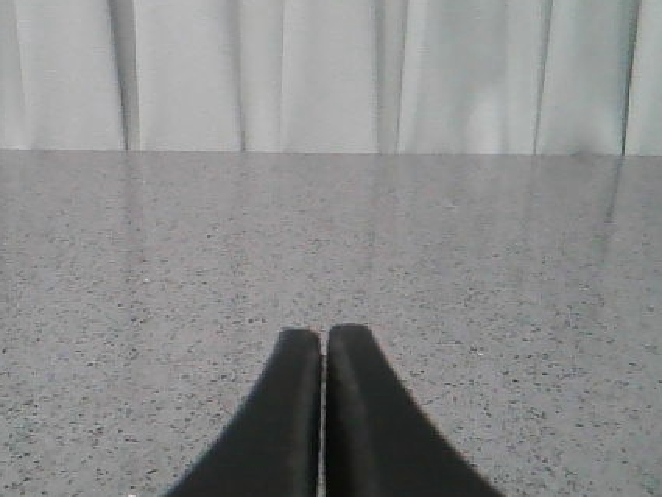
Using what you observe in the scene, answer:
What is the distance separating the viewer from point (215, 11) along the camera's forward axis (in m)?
0.717

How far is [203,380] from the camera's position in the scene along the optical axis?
1.229 ft

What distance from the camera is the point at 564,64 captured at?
2.461 feet

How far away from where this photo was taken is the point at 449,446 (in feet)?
0.280

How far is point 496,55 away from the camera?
76.6cm

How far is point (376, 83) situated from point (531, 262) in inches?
12.00

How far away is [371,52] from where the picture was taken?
29.22 inches

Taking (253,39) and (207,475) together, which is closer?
(207,475)

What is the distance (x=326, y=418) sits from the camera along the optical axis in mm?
99

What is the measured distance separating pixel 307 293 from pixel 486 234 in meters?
0.167

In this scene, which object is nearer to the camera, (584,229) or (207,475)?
(207,475)

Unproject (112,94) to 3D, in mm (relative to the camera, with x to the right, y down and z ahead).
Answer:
(-214, -151, 740)

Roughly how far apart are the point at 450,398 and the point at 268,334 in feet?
0.350

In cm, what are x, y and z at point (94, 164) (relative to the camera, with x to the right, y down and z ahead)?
(-22.1, -7.9, 71.3)

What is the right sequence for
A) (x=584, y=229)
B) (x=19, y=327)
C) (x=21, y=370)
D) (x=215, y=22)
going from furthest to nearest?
1. (x=215, y=22)
2. (x=584, y=229)
3. (x=19, y=327)
4. (x=21, y=370)

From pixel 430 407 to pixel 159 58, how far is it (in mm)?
495

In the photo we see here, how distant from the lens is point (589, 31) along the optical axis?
0.742 m

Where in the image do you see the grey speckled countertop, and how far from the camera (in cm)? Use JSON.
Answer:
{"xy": [545, 296], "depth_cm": 47.1}
